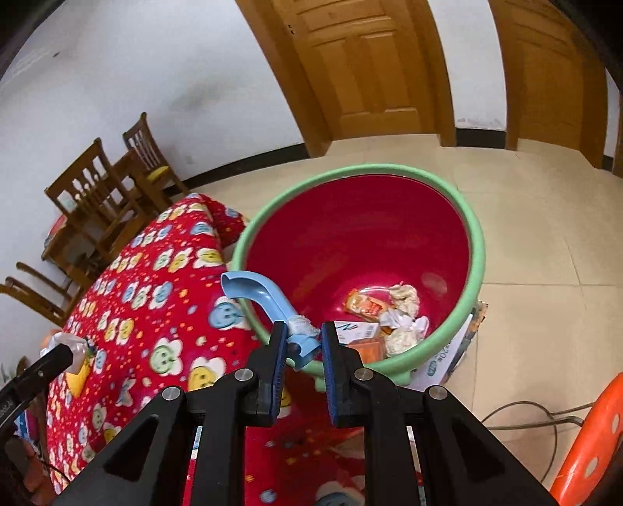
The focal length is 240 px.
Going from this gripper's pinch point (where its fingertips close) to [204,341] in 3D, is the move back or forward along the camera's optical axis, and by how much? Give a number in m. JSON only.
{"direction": "forward", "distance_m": 0.038}

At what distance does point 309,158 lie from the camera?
5.166ft

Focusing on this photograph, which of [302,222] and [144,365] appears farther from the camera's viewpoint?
[302,222]

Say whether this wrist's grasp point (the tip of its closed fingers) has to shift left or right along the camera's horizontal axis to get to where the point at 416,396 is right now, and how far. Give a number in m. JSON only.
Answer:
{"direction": "right", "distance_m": 0.036}

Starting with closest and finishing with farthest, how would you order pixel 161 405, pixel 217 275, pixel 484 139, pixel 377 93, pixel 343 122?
pixel 161 405 → pixel 217 275 → pixel 484 139 → pixel 377 93 → pixel 343 122

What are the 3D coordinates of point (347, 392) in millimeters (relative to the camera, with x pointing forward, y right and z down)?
(70, 13, 41)

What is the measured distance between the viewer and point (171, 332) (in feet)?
0.607

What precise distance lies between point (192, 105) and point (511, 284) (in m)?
2.154

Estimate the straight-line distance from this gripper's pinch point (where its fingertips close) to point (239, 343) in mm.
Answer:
58

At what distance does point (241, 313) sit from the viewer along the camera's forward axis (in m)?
0.184

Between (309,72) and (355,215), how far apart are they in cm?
151.3

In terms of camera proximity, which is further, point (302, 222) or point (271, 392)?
point (302, 222)

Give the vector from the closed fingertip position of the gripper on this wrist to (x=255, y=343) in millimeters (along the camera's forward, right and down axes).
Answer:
(35, -38, 19)

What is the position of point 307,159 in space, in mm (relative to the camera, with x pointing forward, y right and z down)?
(1577, 10, -756)

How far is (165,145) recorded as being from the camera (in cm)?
175.9

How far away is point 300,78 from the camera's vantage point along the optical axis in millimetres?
1203

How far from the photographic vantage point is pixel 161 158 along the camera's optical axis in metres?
1.421

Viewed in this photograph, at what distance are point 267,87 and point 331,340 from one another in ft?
5.298

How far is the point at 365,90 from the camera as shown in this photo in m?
1.224

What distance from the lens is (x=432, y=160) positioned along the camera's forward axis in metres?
1.101

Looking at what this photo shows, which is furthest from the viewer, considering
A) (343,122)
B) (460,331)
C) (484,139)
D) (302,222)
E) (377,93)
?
(343,122)

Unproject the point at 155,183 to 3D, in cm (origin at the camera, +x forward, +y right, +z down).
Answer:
(137.6, -105.9, -58.0)

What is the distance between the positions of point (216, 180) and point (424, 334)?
212.2 cm

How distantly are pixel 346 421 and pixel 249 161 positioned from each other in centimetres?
194.3

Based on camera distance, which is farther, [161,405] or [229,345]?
[229,345]

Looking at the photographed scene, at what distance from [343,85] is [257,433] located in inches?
68.18

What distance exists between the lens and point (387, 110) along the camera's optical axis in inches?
50.78
